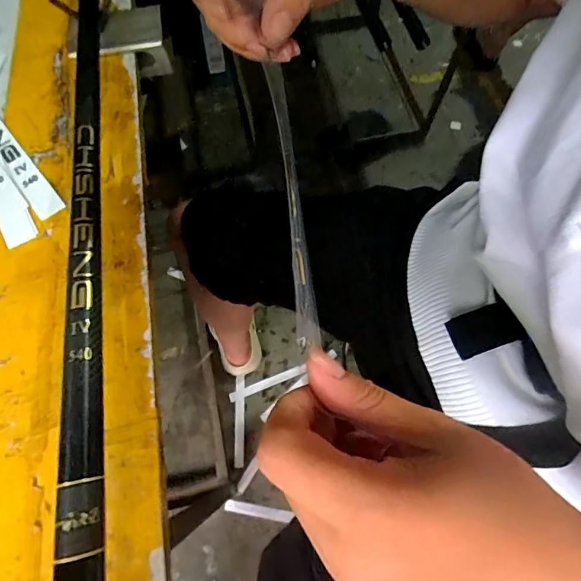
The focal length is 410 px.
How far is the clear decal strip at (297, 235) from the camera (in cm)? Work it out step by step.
Edge pixels: (273, 61), (311, 349)
Real span ≈ 13.3 cm
Apparent span = √((311 − 273)² + (349 − 61)²) = 290 px
Depth = focal length × real span ÷ apparent span = 410 × 13.3 ÷ 290 = 18.8 cm
